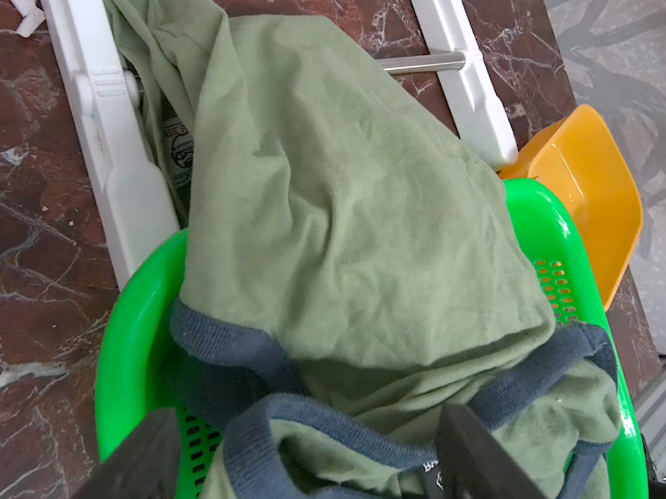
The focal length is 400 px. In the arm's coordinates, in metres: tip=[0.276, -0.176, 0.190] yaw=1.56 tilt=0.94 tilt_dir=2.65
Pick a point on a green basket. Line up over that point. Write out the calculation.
Green basket: pixel (137, 339)
Where the gripper would land: (148, 378)
Error right in the image: about -0.025 m
Error up in the image: about 0.020 m
Image right, in the arm's axes = (cos(yaw), sin(yaw)) = (cos(1.56), sin(1.56)) = (0.011, 1.000)
Image up, in the arm's axes = (-sin(yaw), cos(yaw)) = (-1.000, 0.011)
Move = error right * image right + error up * image up = -0.025 * (0.011, 1.000) + 0.020 * (-1.000, 0.011) = (-0.020, -0.025) m
New position = tip + move = (0.276, -0.176) + (-0.020, -0.025) = (0.256, -0.201) m
Length of the move = sqrt((-0.020)^2 + (-0.025)^2) = 0.032 m
Lined up to begin with (within 0.02 m)? 0.032 >= 0.02, so no
